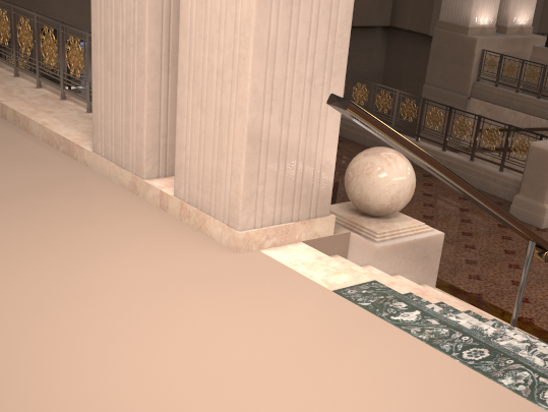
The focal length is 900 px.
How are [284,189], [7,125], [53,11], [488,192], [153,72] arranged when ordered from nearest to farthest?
[284,189], [153,72], [7,125], [488,192], [53,11]

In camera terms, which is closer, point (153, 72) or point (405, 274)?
point (153, 72)

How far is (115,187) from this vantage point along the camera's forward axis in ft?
20.3

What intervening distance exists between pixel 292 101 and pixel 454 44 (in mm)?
11311

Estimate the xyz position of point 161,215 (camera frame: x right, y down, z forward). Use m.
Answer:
(-0.71, 0.06, 5.74)

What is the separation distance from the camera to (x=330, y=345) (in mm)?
4211

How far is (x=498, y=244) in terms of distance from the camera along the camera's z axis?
8713 mm

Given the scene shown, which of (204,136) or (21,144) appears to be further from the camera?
(21,144)

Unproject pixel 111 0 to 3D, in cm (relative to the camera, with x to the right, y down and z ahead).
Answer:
(-101, -126, 597)

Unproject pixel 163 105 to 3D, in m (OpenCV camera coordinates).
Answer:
(-0.70, -0.62, 5.91)

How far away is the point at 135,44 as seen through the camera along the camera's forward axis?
582 centimetres

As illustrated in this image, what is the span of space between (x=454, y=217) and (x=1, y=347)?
20.7ft

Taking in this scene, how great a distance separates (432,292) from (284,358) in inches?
84.6

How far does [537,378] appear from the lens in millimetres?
4054

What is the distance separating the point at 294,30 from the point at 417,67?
19211 mm

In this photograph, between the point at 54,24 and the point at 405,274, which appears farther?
the point at 54,24

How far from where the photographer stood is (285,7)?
4960mm

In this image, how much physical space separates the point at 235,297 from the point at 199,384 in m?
0.93

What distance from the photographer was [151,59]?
5.77m

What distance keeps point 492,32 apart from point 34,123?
10810 mm

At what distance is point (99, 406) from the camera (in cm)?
353

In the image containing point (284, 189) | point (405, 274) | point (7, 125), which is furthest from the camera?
point (7, 125)

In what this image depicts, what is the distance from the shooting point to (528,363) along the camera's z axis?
4.20 metres
